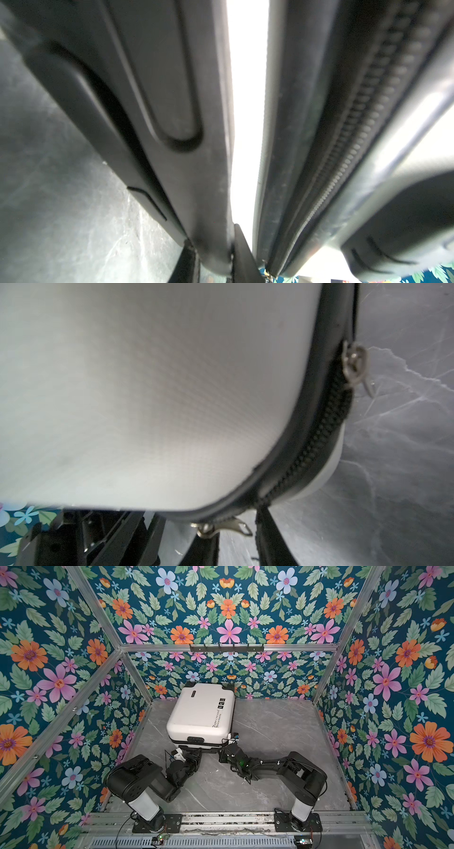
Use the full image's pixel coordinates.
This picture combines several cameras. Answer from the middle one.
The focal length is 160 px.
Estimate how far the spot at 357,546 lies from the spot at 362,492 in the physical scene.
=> Approximately 3.7 cm
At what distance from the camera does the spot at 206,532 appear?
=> Approximately 6.9 cm
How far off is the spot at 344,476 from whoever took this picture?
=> Approximately 13.6 cm
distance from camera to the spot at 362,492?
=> Approximately 12.5 cm
